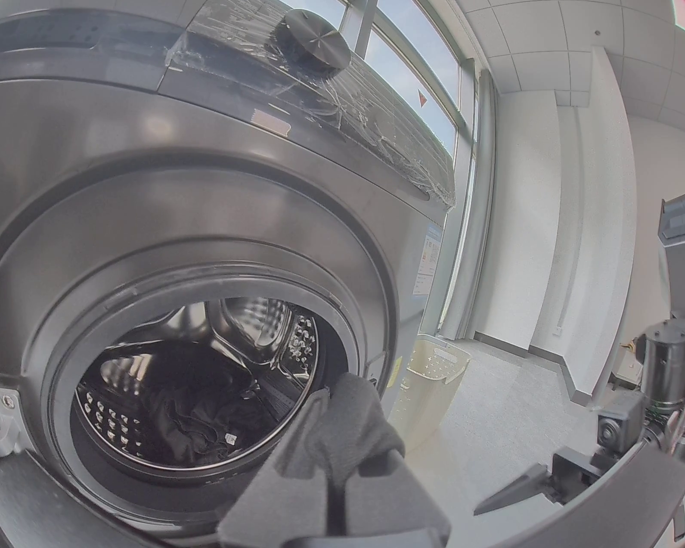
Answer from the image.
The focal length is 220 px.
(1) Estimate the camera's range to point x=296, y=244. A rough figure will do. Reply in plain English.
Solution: Point x=296, y=244 sits 172 millimetres from the camera.
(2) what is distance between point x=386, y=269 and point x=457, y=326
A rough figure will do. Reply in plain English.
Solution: Point x=386, y=269 and point x=457, y=326 are 2066 millimetres apart.
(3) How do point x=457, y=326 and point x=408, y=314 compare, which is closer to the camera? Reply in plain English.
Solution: Of point x=457, y=326 and point x=408, y=314, the shallower in depth is point x=408, y=314.
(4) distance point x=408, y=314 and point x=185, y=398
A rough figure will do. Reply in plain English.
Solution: The real-world distance between point x=408, y=314 and point x=185, y=398 is approximately 413 millimetres.
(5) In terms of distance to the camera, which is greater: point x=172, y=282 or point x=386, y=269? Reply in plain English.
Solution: Given point x=172, y=282 and point x=386, y=269, the farther one from the lens is point x=386, y=269.
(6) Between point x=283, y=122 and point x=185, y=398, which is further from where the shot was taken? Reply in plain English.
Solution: Of point x=185, y=398 and point x=283, y=122, the more distant from the viewpoint is point x=185, y=398.
